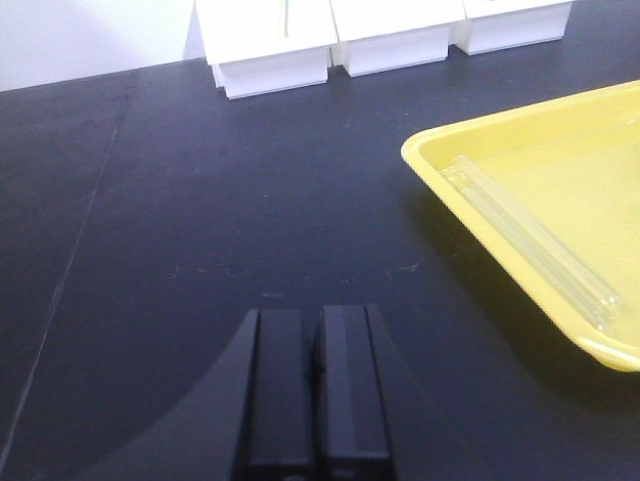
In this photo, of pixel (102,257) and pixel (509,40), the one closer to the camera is pixel (102,257).
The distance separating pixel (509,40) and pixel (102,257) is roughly 0.543 meters.
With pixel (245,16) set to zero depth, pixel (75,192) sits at -0.255 meters.
